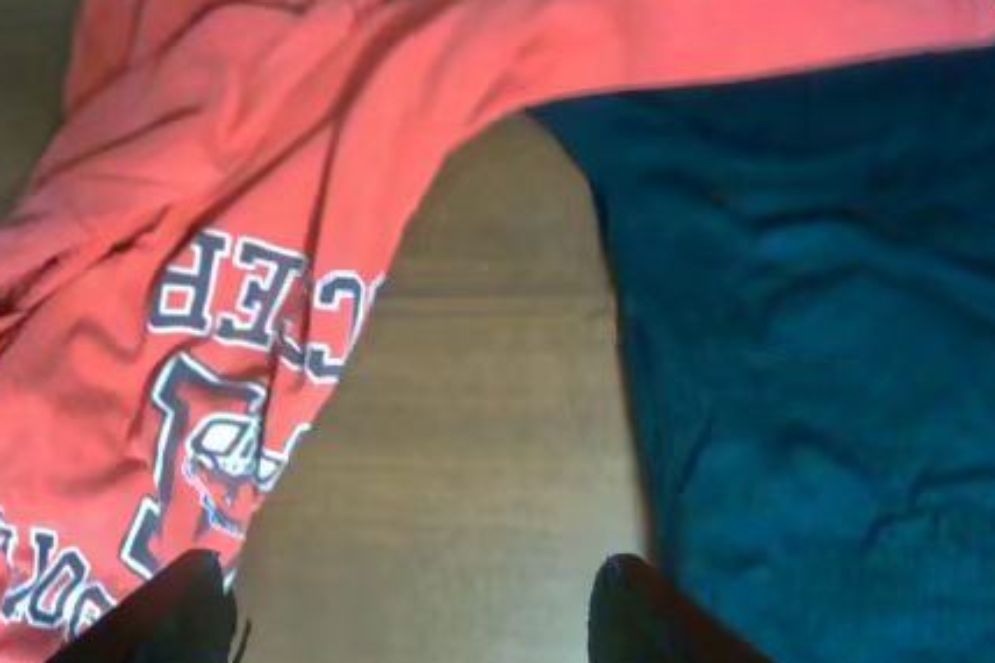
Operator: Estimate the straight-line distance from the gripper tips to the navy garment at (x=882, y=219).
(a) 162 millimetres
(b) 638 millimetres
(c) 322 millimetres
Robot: c
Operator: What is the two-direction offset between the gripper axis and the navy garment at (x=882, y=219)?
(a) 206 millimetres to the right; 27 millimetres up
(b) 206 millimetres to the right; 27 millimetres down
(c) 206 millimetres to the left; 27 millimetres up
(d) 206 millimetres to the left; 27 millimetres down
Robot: b
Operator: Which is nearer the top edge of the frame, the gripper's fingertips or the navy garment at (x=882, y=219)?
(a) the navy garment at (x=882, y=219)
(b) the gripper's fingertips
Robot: a
